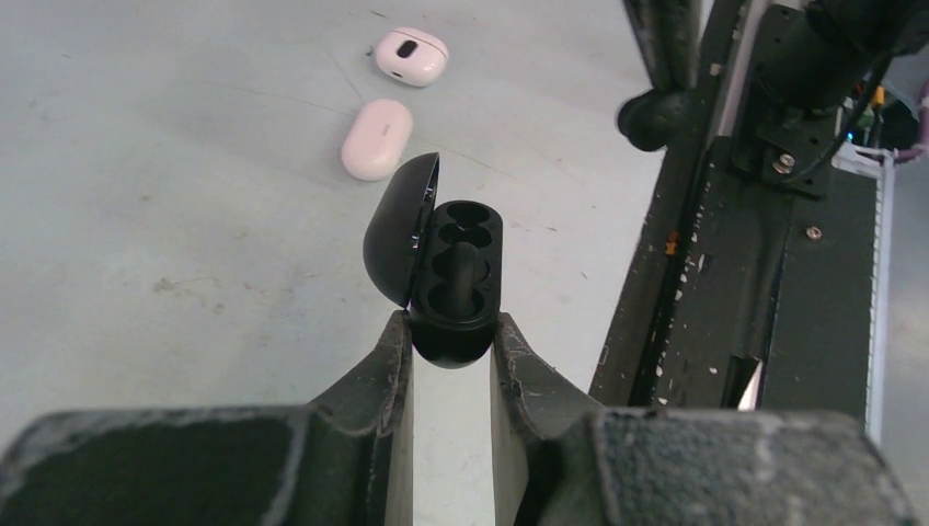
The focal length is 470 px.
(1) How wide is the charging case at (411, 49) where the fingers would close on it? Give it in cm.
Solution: Approximately 5.4 centimeters.
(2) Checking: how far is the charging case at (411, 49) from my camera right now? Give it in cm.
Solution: 36.0 centimeters or so.
